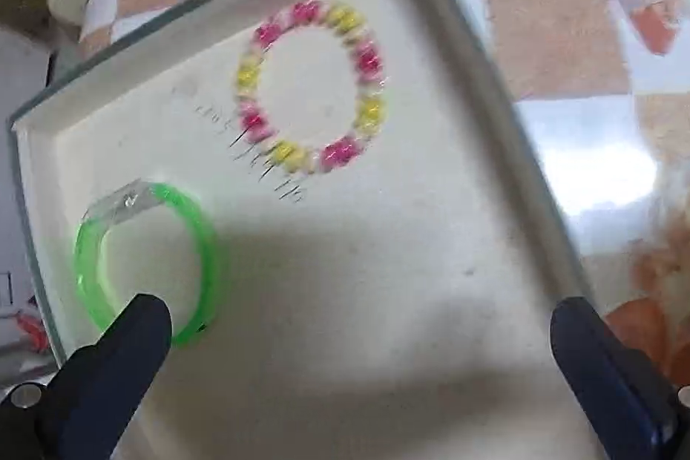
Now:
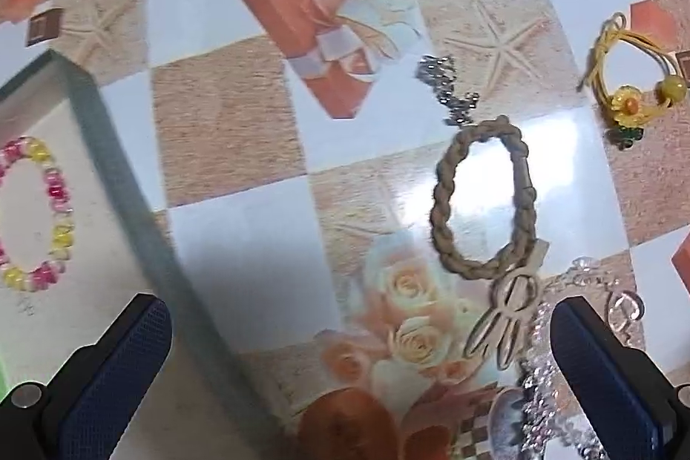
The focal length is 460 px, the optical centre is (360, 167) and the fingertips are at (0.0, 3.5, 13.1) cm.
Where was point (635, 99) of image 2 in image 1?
out of view
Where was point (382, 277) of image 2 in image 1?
[684, 196]
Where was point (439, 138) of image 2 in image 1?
out of view
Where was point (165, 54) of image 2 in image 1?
out of view
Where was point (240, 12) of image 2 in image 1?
out of view
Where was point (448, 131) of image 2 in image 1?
out of view
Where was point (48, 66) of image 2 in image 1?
out of view
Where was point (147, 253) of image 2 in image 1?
[504, 135]
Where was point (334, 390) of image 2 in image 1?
[634, 299]
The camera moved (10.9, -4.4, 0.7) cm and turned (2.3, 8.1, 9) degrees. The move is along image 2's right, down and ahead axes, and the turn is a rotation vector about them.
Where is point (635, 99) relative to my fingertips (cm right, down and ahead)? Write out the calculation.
Match in image 1: out of view, so can't triangulate
Depth by eye: about 17.4 cm
Right of the camera: about 12.1 cm
Down from the camera: about -2.9 cm
From the fingertips = (right, down, depth) - fingertips = (12.1, -2.9, 17.4) - (0.0, 3.5, 13.1) = (12.1, -6.4, 4.3) cm
Between the fingers? no
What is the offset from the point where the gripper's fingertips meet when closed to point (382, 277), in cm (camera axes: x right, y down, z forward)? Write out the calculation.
Match in image 1: (684, 196)
Lens distortion: too large to triangulate
Depth by eye: about 17.7 cm
Right of the camera: about 0.9 cm
Down from the camera: about 4.4 cm
From the fingertips = (right, down, depth) - fingertips = (0.9, 4.4, 17.7) - (0.0, 3.5, 13.1) = (0.9, 0.9, 4.6) cm
Between the fingers? no
